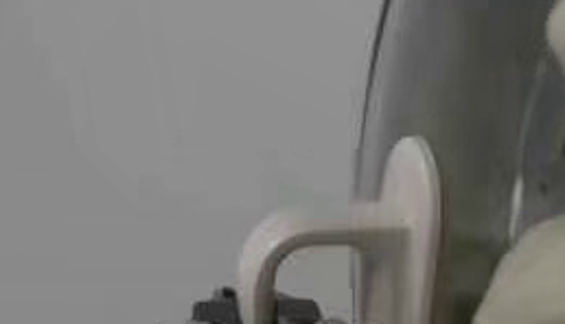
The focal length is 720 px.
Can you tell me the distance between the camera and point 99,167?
0.478m

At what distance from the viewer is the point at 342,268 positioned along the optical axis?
0.509 m

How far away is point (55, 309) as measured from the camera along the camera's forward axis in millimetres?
482

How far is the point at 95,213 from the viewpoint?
1.576ft

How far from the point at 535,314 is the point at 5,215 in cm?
35.7

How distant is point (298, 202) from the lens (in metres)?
0.498

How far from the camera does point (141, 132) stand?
1.573ft

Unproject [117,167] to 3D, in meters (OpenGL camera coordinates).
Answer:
(-0.113, -0.004, -0.480)

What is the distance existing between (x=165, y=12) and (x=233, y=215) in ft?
0.475

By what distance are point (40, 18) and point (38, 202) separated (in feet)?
0.405

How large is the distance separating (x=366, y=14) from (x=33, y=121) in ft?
0.773

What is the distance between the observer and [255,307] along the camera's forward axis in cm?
21.5

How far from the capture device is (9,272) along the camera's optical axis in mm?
476

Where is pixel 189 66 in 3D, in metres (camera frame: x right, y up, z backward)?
(-0.064, 0.064, -0.480)

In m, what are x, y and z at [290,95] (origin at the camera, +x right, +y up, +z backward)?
(0.004, 0.045, -0.490)

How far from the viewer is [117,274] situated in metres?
0.486
